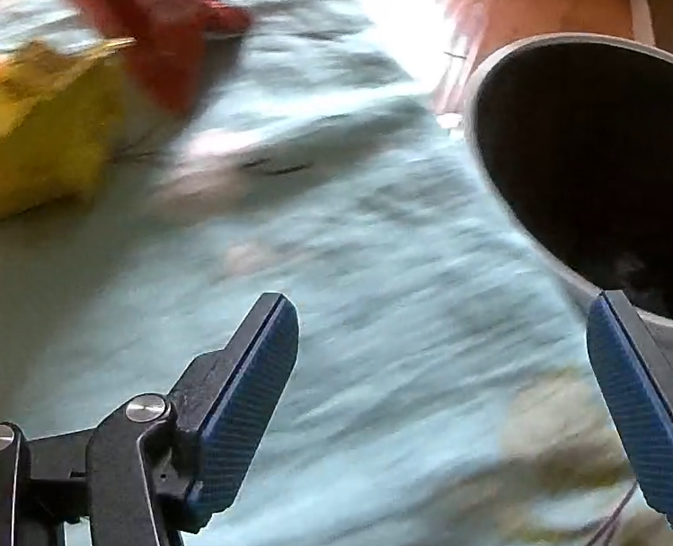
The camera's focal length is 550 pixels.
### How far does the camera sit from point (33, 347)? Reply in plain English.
152 mm from the camera.

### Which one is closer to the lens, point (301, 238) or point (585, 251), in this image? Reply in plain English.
Point (301, 238) is closest.

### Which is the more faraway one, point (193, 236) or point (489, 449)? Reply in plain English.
The farther one is point (193, 236).

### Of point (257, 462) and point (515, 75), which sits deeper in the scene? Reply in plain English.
Point (515, 75) is further.

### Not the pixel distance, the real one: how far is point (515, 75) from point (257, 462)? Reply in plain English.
My estimate is 232 mm.

